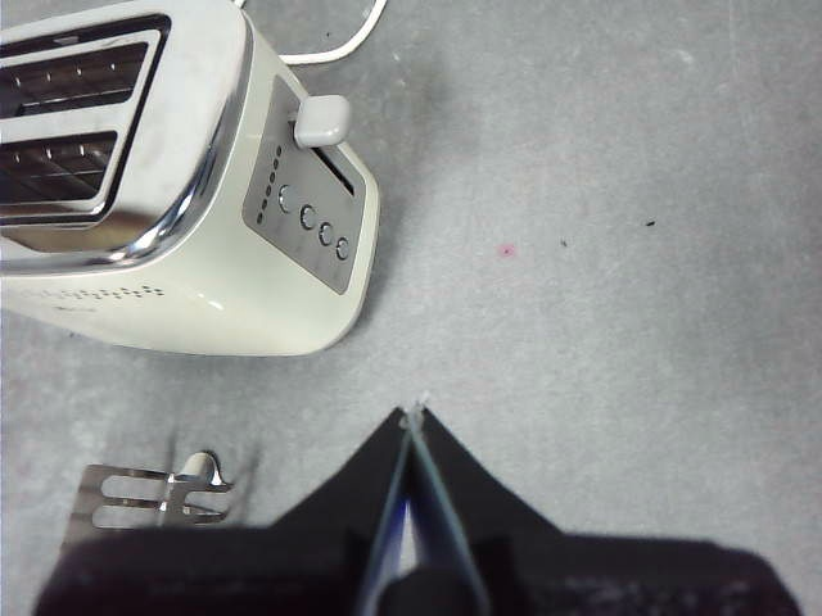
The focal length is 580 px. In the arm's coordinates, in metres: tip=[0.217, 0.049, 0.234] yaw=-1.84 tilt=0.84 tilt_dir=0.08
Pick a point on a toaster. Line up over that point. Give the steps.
Toaster: pixel (189, 202)
Where the gripper would land: (556, 500)
Gap right in the picture: about -0.118 m
Gap up in the picture: about 0.107 m
Picture right, in the arm's axes = (cos(yaw), sin(yaw)) = (cos(-1.84), sin(-1.84)) = (-0.266, -0.964)
Picture up, in the arm's axes = (-sin(yaw), cos(yaw)) = (0.964, -0.266)
Move = gap right * picture right + gap up * picture up = -0.118 * (-0.266, -0.964) + 0.107 * (0.964, -0.266) = (0.135, 0.085) m
New position = tip + move = (0.217, 0.049) + (0.135, 0.085) = (0.352, 0.134) m
Length of the move = sqrt(0.135^2 + 0.085^2) = 0.160 m
Lined up before the move (within 0.02 m)? 0.160 >= 0.02, so no
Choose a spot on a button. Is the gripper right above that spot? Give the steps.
Button: pixel (326, 231)
Where the gripper would land: (556, 500)
Gap right in the picture: about -0.105 m
Gap up in the picture: about 0.140 m
Picture right, in the arm's axes = (cos(yaw), sin(yaw)) = (cos(-1.84), sin(-1.84)) = (-0.266, -0.964)
Picture up, in the arm's axes = (-sin(yaw), cos(yaw)) = (0.964, -0.266)
Move = gap right * picture right + gap up * picture up = -0.105 * (-0.266, -0.964) + 0.140 * (0.964, -0.266) = (0.163, 0.064) m
New position = tip + move = (0.217, 0.049) + (0.163, 0.064) = (0.380, 0.113) m
Length of the move = sqrt(0.163^2 + 0.064^2) = 0.175 m
Lined up (within 0.02 m)? 0.175 >= 0.02, so no
